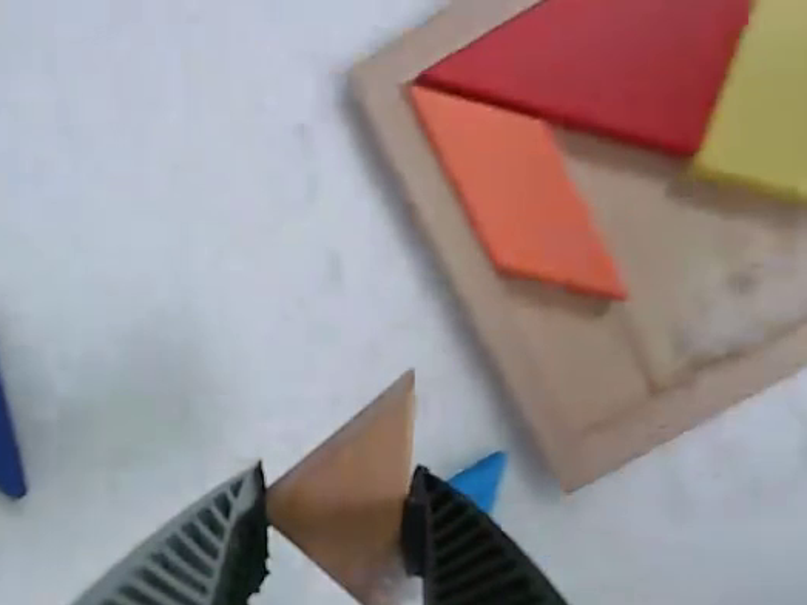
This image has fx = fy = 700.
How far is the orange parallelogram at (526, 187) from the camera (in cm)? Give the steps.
Real size ≈ 2.5 cm
Endpoints: (467, 217), (565, 168)
Size in pixels = √((565 − 467)² + (217 − 168)²) = 110 px
Distance from the camera = focal length × real size ÷ size in pixels = 700 × 2.5 ÷ 110 = 15.9 cm
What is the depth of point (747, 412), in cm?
17.7
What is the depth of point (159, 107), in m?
0.17
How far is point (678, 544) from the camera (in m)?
0.18
